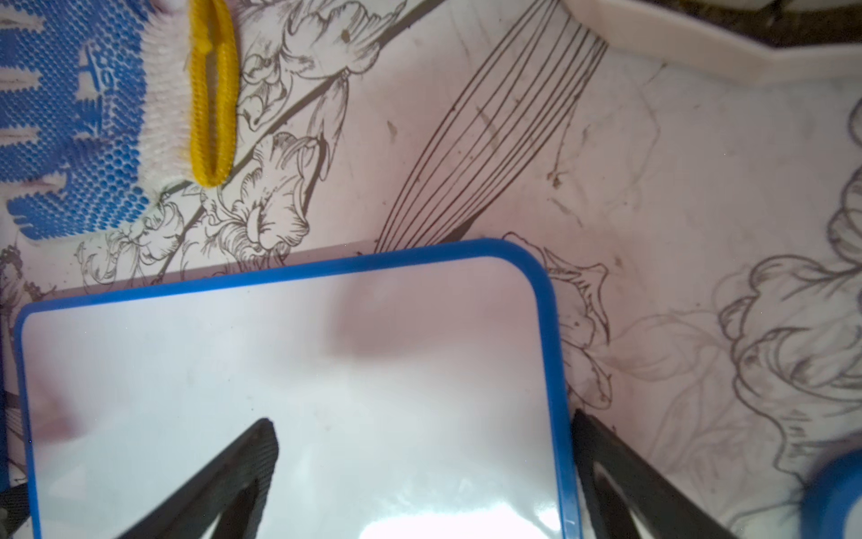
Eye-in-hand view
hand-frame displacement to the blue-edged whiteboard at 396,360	left by 1.1 cm, then up by 0.6 cm, then forward by 2.5 cm
